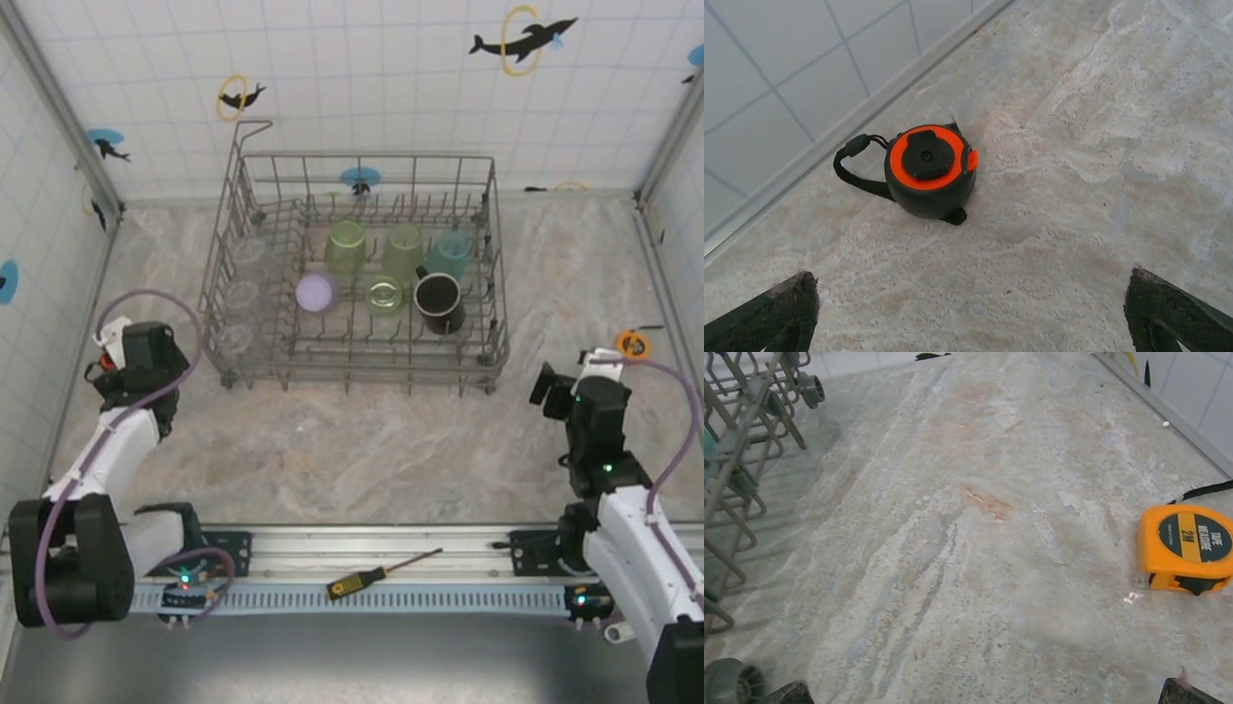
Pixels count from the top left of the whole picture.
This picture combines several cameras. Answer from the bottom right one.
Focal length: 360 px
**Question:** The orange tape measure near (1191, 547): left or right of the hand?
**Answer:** Right.

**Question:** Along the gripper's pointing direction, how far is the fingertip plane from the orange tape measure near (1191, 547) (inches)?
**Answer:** About 4.9 in.

